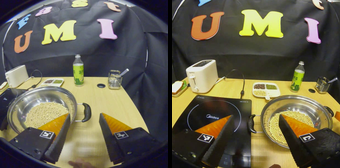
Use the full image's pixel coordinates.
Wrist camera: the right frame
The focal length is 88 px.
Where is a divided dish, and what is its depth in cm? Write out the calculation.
Pixel: (266, 88)
Edge pixels: (252, 91), (280, 91)
Span in the image = 280 - 252 = 28 px
Actual span ≈ 15.6 cm
Depth = focal length * actual span / span in the image = 88 * 15.6 / 28 = 49.0 cm
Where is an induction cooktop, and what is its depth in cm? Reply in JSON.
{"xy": [212, 114], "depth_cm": 24.9}
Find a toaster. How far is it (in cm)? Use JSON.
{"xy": [201, 75], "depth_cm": 38.2}
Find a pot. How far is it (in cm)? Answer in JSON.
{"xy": [296, 116], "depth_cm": 29.6}
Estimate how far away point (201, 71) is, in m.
0.37
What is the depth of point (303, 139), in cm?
6.2
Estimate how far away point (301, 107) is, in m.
0.33
